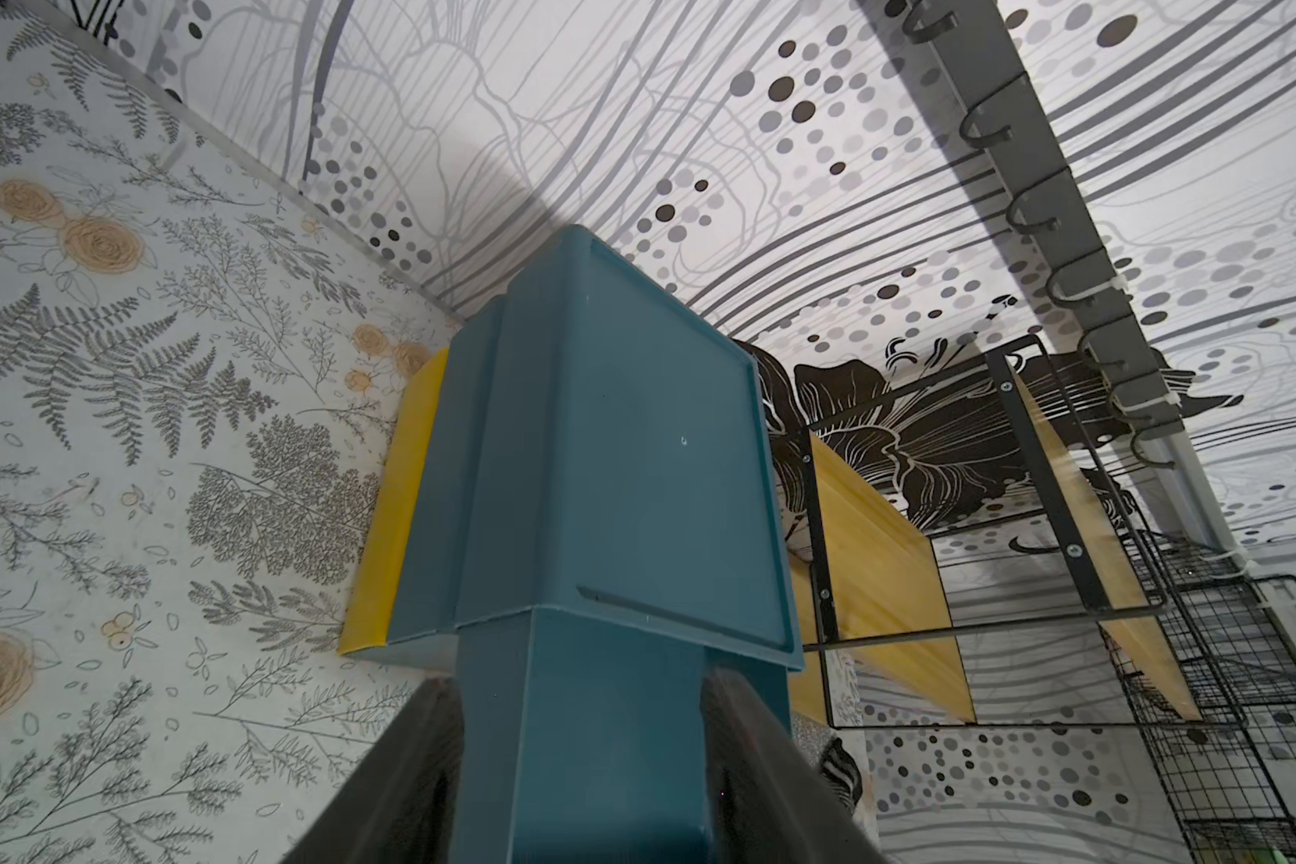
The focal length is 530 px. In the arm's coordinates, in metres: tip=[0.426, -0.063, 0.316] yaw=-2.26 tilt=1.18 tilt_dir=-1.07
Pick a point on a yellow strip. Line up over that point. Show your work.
Yellow strip: pixel (373, 595)
Where the gripper would land: (205, 733)
Error right in the image ≈ 0.061 m
Error up in the image ≈ 0.069 m
Image right, in the arm's axes = (cos(yaw), sin(yaw)) = (cos(-2.26), sin(-2.26)) = (-0.636, -0.772)
Image up, in the arm's axes = (-sin(yaw), cos(yaw)) = (0.772, -0.636)
Move = error right · image right + error up · image up = 0.061 · (-0.636, -0.772) + 0.069 · (0.772, -0.636) = (0.014, -0.091) m
New position = tip + move = (0.426, -0.063) + (0.014, -0.091) = (0.440, -0.154) m
Distance to move = √(0.014² + (-0.091)²) = 0.092 m
Lined up before the move (within 0.02 m)? 0.092 ≥ 0.02, so no
